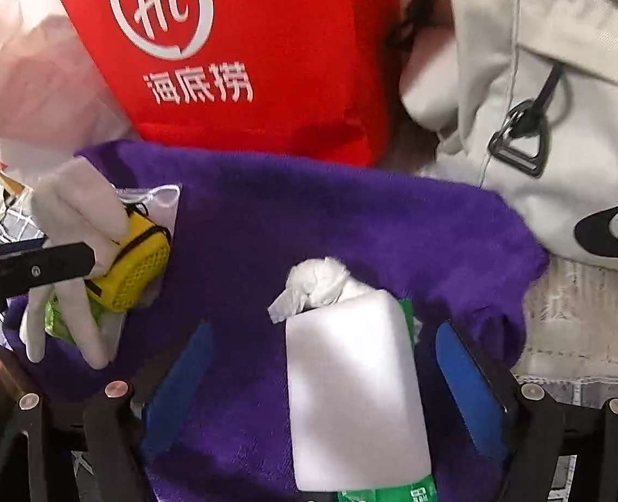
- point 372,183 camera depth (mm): 194
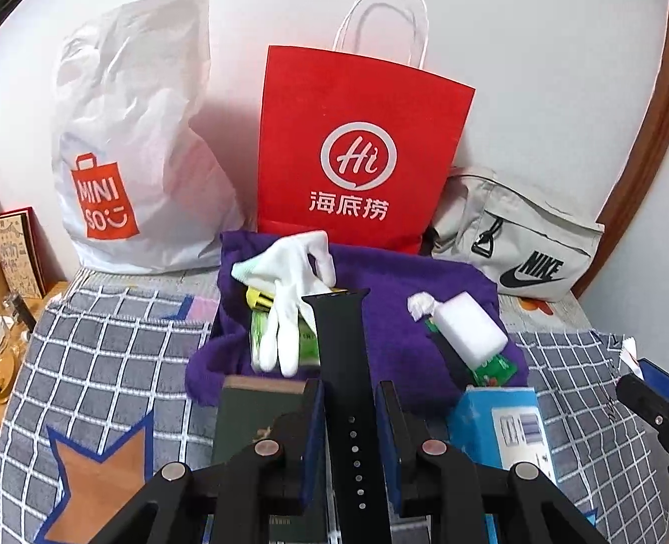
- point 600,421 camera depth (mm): 274
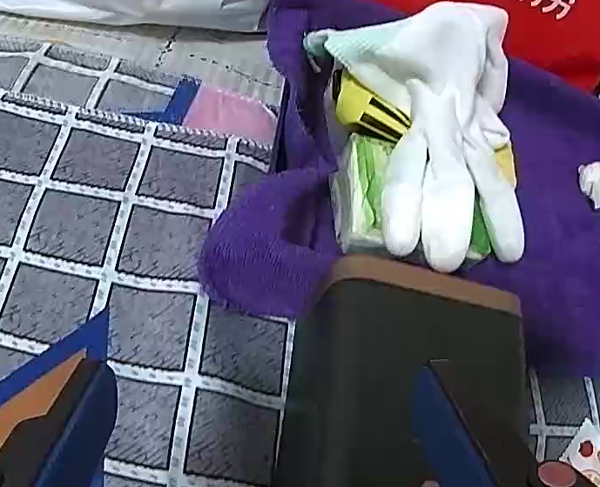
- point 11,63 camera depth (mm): 252
